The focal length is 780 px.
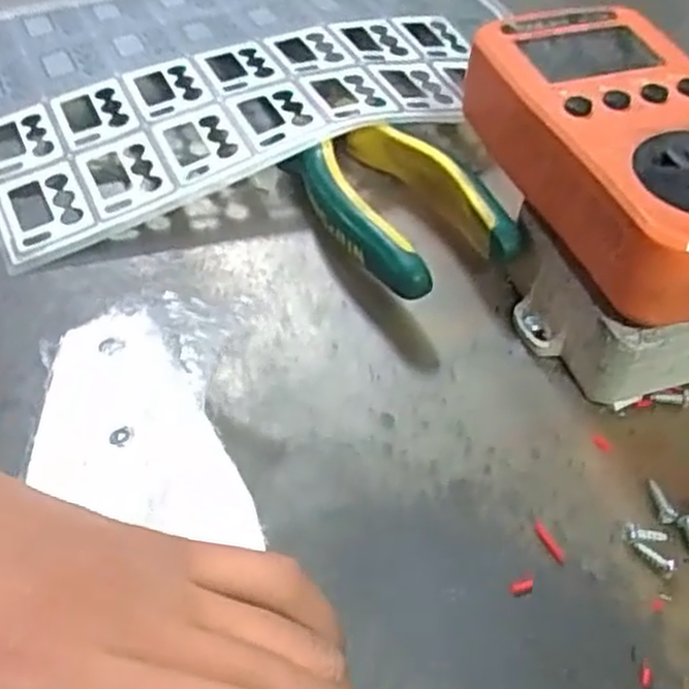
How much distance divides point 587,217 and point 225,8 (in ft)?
0.780

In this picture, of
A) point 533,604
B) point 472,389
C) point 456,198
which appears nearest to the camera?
point 533,604

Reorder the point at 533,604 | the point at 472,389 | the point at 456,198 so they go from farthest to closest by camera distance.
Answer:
the point at 456,198 → the point at 472,389 → the point at 533,604

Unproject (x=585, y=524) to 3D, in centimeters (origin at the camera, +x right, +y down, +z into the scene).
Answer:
(7.3, 5.4, 22.9)

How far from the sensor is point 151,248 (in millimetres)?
300

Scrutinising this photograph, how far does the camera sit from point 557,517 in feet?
0.753

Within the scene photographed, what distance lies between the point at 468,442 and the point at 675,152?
10.5 centimetres

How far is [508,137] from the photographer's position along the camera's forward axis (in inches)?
10.71

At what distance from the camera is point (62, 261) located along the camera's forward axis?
29.2 centimetres

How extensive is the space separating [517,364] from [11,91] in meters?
0.246

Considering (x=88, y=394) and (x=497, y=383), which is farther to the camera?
(x=497, y=383)

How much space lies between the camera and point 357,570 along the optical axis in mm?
215

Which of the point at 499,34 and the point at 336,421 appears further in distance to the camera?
the point at 499,34

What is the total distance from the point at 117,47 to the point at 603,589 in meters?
0.306

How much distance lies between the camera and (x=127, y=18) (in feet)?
1.285

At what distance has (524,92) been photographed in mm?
261

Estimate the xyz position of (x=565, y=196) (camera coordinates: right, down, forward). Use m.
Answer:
(0.067, -0.044, 0.243)

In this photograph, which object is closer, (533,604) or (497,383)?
(533,604)

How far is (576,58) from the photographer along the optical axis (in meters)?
0.272

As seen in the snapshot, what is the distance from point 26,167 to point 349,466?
0.184 meters

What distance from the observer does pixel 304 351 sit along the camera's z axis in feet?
0.874

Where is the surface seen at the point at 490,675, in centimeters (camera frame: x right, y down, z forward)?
(3.8, 8.7, 19.5)

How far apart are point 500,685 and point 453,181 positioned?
17.8cm
